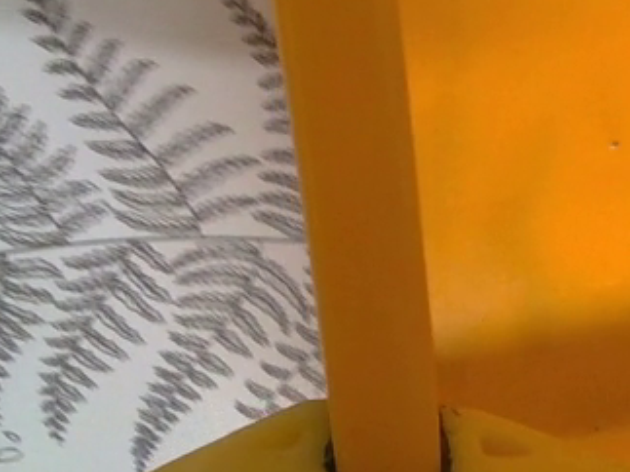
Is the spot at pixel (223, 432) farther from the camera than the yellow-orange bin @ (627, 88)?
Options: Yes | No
Yes
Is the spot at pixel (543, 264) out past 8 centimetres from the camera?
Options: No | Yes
Yes
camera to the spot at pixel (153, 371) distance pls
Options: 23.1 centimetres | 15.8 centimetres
15.8 centimetres
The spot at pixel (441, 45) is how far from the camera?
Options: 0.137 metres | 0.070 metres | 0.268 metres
0.137 metres
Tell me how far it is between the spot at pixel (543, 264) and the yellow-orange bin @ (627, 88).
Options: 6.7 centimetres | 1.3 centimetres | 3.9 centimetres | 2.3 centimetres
3.9 centimetres
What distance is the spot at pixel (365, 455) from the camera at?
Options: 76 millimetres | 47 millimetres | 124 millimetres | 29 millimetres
76 millimetres
